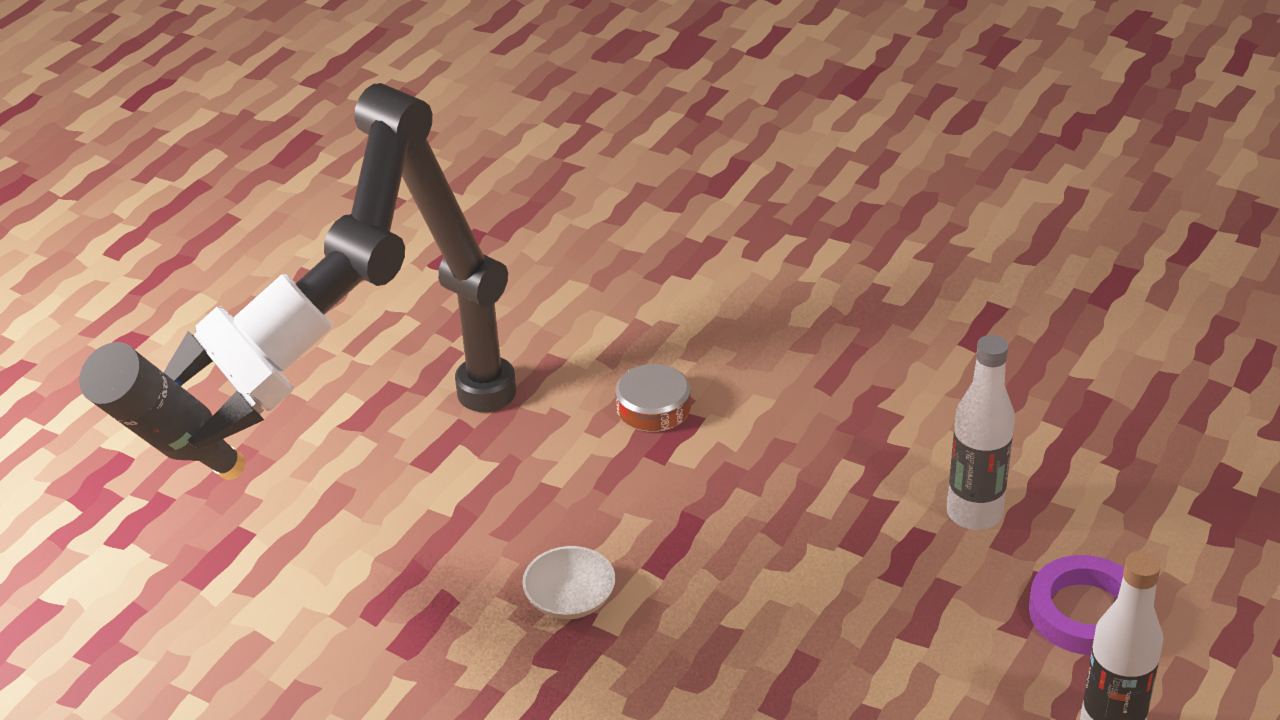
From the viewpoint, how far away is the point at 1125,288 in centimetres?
235.1

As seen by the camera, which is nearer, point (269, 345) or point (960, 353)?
point (269, 345)

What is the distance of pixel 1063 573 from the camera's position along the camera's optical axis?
1969mm

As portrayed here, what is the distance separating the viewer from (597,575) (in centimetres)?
200.6

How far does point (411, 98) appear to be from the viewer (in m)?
1.896

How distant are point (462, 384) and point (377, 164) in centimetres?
40.7

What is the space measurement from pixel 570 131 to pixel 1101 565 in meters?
1.025

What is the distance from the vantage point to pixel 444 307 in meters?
2.370

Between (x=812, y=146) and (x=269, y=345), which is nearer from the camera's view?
(x=269, y=345)

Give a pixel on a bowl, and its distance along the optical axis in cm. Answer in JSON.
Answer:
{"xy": [569, 582], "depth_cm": 201.0}

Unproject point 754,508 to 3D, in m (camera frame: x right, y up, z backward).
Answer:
(0.123, -0.160, -2.088)

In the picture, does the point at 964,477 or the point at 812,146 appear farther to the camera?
the point at 812,146

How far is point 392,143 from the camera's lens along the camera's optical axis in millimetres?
1880

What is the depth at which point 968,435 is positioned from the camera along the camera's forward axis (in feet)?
6.475

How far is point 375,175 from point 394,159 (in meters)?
0.028

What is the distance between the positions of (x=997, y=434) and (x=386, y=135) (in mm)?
680

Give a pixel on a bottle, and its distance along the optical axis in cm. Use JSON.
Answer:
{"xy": [982, 442], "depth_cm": 197.1}

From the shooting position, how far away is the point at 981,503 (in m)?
2.027

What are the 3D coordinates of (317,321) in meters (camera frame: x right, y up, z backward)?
(-0.301, 0.036, -1.813)
